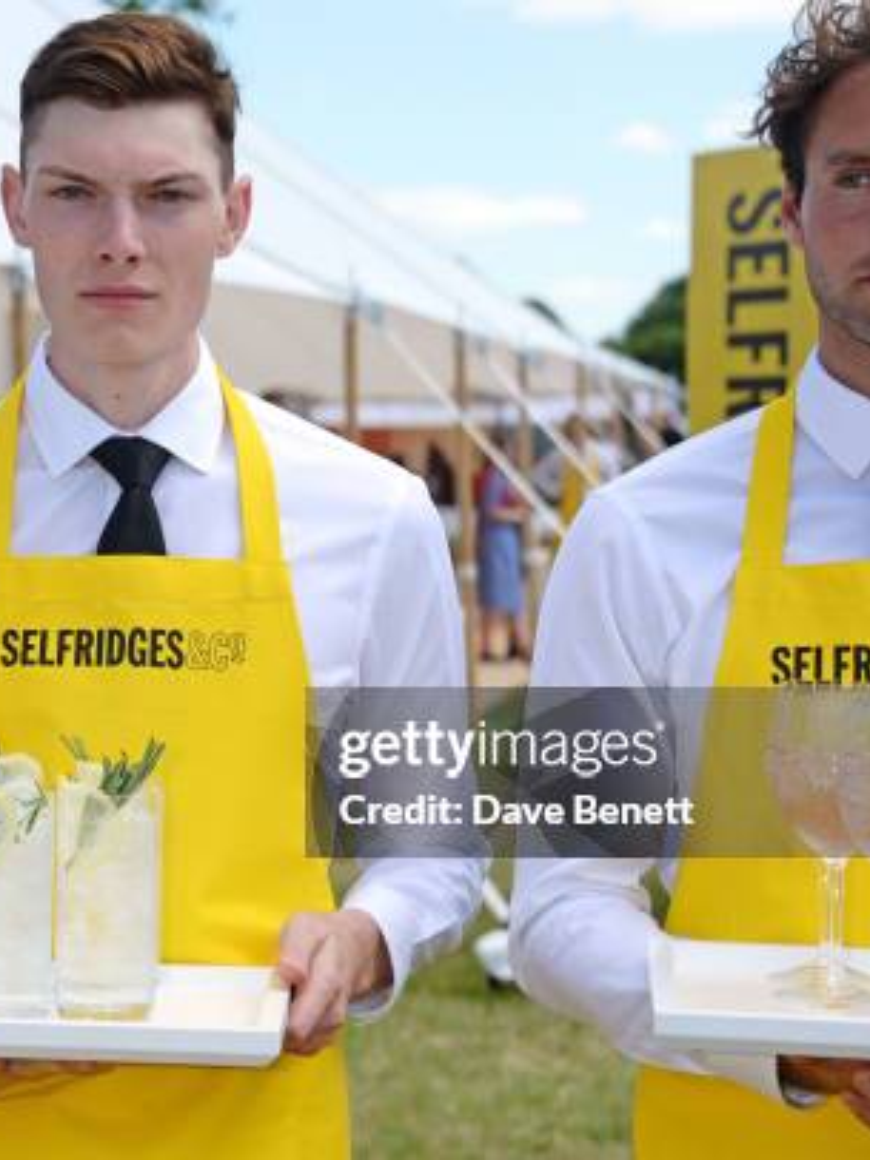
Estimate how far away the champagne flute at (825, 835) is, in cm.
161.3
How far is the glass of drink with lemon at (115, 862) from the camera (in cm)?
171.7
